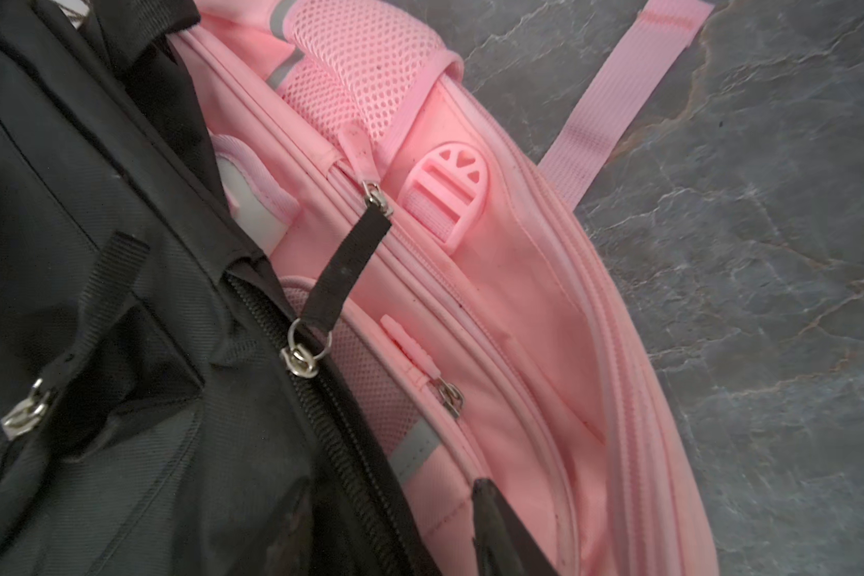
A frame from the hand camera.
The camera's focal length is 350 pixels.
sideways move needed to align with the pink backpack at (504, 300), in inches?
Right: 1.8 in
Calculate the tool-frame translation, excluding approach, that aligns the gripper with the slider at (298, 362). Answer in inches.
Left: 1.1 in, then up: 1.0 in
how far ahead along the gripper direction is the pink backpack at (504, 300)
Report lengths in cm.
Approx. 6.1 cm
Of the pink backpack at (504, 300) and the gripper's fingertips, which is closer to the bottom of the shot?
The gripper's fingertips
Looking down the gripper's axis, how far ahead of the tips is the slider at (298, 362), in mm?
Approx. 24 mm
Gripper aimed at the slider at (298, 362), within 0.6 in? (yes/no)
No
